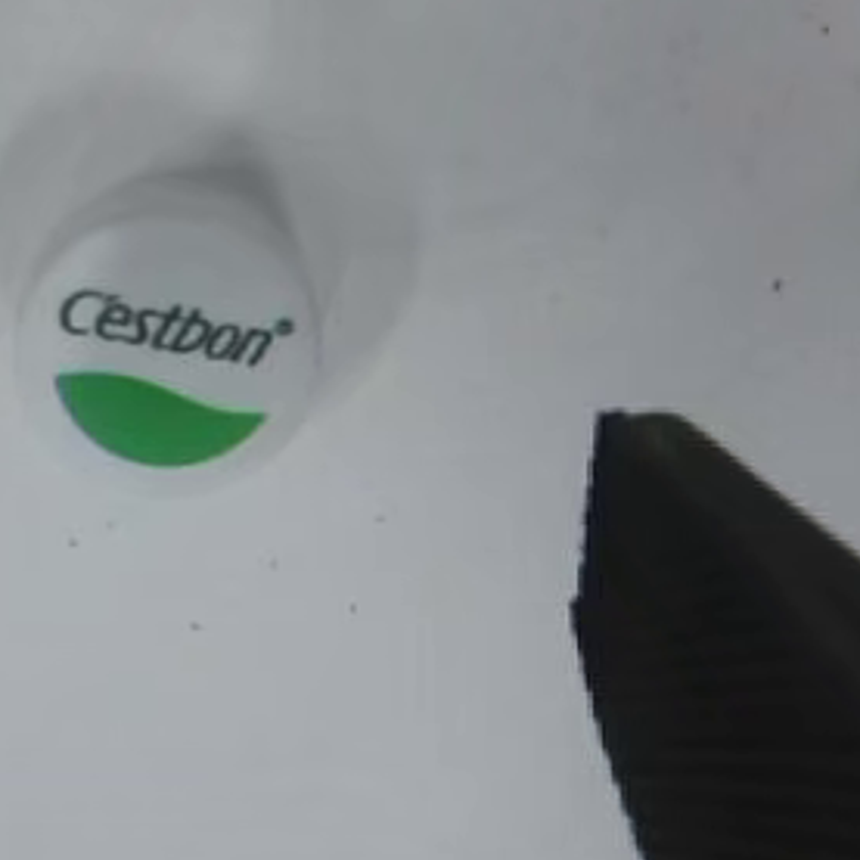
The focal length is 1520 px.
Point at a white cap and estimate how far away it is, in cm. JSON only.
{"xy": [169, 321], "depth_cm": 14.8}
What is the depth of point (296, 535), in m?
0.167
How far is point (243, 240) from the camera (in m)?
0.147
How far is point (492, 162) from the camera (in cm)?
15.6
